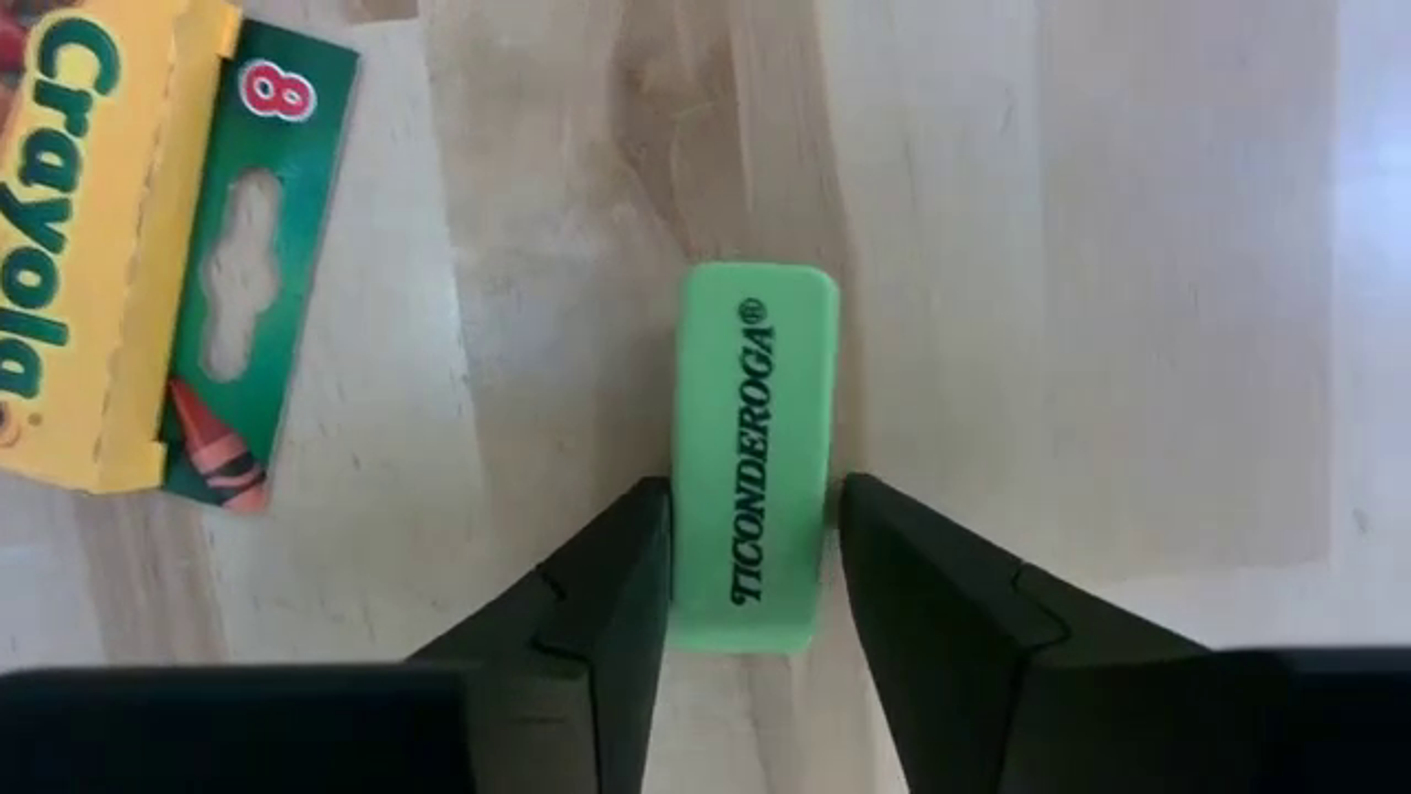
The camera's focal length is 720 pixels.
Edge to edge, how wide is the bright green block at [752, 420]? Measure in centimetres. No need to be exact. 2 centimetres.
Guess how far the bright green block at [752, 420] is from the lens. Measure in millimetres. 100 millimetres.
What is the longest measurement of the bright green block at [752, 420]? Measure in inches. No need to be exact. 2 inches.
